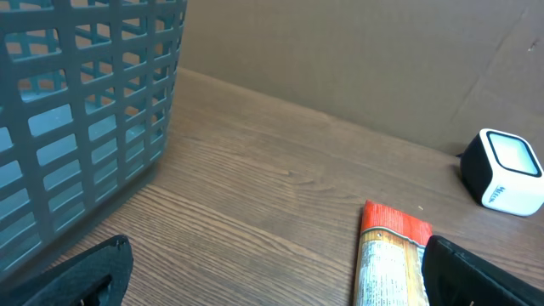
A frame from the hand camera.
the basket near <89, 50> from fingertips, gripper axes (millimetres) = left: 115; up: 55; forward: 112
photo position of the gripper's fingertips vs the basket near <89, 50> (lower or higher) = lower
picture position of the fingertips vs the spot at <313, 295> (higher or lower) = higher
